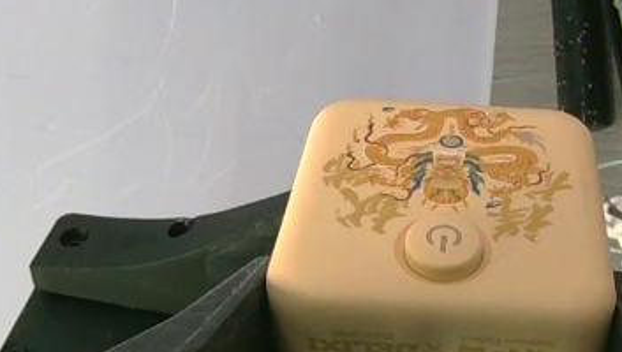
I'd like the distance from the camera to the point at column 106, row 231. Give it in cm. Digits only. 22.8
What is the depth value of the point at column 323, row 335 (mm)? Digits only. 121
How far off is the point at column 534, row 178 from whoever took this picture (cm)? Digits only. 12.7
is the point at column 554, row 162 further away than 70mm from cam Yes
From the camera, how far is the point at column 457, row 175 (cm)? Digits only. 13.0
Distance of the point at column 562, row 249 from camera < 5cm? No
